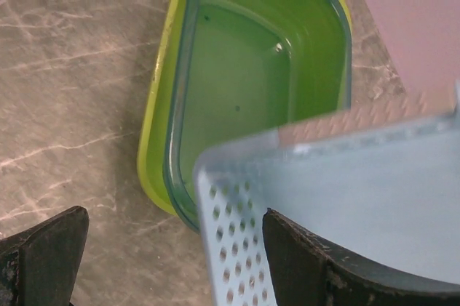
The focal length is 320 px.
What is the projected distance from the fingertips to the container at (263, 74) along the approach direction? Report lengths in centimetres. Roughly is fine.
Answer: 34
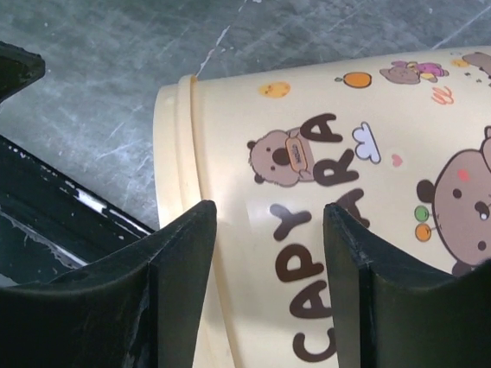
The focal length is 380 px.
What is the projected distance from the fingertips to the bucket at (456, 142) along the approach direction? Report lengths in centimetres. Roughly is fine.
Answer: 3
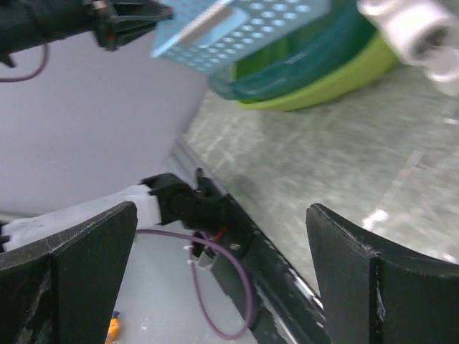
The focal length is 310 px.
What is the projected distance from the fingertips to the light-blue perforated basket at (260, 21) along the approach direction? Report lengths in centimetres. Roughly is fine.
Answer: 22
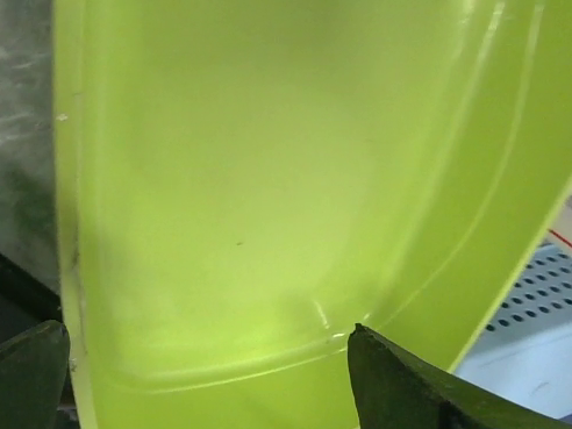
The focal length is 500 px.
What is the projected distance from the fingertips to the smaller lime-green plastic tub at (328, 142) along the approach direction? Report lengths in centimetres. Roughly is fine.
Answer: 17
